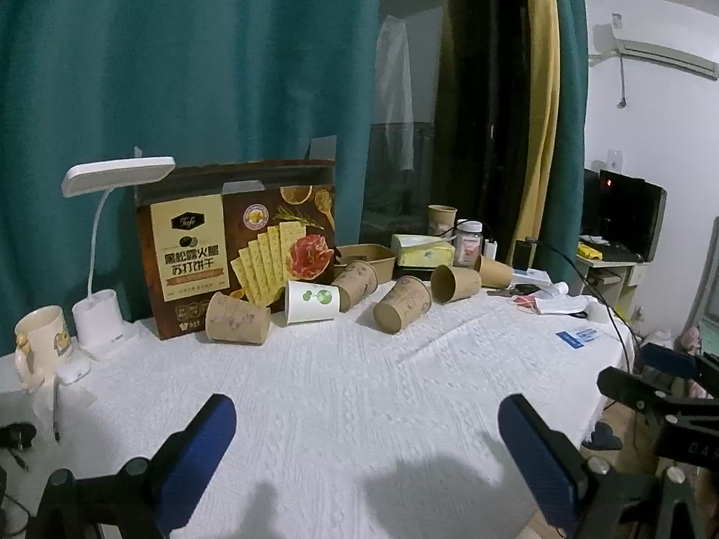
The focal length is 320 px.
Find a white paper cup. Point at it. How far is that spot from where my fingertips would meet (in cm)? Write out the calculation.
Where the fingertips would meet: at (365, 388), depth: about 13.1 cm
White paper cup: at (306, 300), depth: about 49.8 cm
Forward = object depth - fingertip depth = 49.8 - 13.1 = 36.7 cm
Right of the fingertips: about -9.2 cm
Down from the fingertips: about -4.1 cm
Distance = sqrt(forward^2 + right^2 + down^2) = sqrt(36.7^2 + (-9.2)^2 + (-4.1)^2) = 38.1 cm
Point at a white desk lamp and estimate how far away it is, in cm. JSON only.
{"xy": [100, 326], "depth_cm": 38.3}
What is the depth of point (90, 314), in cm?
36.7
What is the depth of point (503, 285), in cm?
67.5
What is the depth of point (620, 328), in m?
0.535
